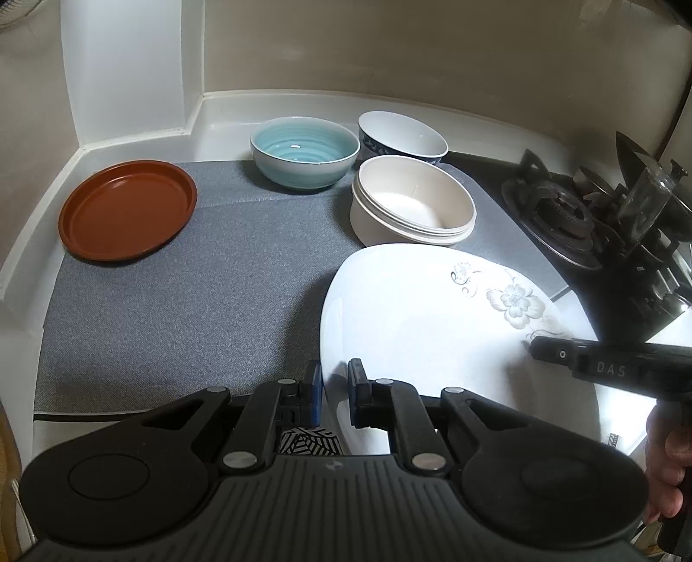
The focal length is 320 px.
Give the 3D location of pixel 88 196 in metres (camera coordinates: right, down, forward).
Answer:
(-0.274, -0.104, 0.263)

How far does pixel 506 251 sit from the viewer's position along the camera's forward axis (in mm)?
324

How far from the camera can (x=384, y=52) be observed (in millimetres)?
419

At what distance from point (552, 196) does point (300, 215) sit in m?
0.344

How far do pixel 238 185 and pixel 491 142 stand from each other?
20.98 inches

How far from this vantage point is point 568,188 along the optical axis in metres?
0.543

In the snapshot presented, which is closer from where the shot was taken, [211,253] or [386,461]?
[386,461]

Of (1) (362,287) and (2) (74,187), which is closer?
(1) (362,287)

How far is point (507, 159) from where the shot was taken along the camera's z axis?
1.992 ft

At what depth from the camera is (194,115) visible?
35.0 centimetres

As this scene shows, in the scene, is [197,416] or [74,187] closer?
[197,416]

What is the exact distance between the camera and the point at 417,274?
237mm

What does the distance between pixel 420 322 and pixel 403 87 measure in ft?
1.499

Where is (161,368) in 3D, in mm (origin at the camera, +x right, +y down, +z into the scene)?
(-123, 54, 196)

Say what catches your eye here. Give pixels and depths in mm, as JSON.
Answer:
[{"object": "grey mat", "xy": [194, 285], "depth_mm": 244}, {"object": "teal bowl", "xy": [305, 151], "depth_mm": 367}, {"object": "brown plate", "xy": [128, 207], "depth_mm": 275}, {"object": "burner", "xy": [558, 215], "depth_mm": 375}, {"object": "blue-patterned white bowl", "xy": [402, 136], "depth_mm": 404}, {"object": "white counter wall", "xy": [129, 65], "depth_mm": 230}]

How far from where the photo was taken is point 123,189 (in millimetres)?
288

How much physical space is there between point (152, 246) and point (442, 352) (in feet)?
0.818

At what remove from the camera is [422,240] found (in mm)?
261
